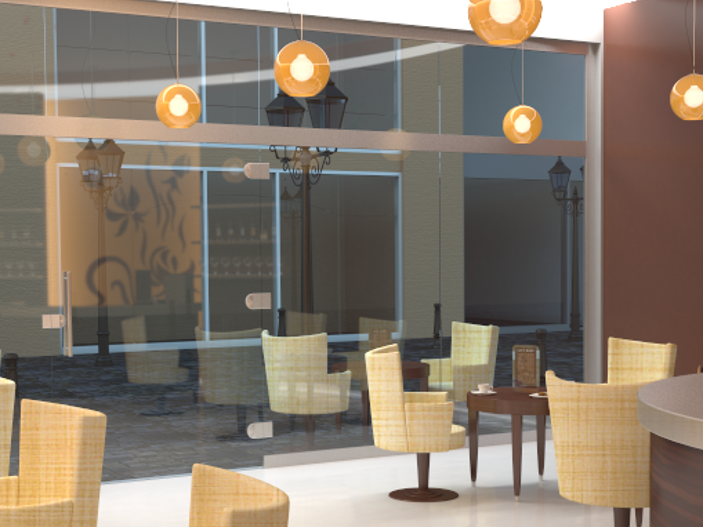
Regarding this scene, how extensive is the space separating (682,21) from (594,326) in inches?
108

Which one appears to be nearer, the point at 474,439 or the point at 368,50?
the point at 474,439

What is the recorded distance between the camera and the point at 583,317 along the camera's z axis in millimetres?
10959

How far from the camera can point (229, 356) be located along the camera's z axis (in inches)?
366

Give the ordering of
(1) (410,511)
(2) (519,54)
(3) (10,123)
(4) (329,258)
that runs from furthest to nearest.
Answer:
(2) (519,54), (4) (329,258), (3) (10,123), (1) (410,511)

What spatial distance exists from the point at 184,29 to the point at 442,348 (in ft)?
11.0

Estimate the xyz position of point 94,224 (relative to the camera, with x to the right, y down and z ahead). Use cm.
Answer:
(-184, -28, 878)

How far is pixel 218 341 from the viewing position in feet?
30.3

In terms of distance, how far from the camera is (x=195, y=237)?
9.16 metres

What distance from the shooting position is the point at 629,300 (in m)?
10.7

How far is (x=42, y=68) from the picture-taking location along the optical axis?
8598 mm

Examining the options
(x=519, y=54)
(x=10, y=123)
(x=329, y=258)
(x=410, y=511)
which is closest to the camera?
(x=410, y=511)

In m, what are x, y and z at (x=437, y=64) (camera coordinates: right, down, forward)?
(0.71, -1.64, 10.19)

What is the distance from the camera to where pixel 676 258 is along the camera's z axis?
10.2 m

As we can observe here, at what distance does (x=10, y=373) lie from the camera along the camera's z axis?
848cm

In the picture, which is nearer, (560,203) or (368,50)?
(368,50)

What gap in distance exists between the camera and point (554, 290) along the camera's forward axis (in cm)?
1080

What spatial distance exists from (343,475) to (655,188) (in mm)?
3652

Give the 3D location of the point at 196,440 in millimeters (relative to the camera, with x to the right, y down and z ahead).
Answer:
(-1164, 1336, 9158)

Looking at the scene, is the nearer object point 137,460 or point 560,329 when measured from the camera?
point 137,460

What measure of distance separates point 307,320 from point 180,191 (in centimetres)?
145

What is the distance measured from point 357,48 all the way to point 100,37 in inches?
82.8

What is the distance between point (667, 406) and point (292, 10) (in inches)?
229
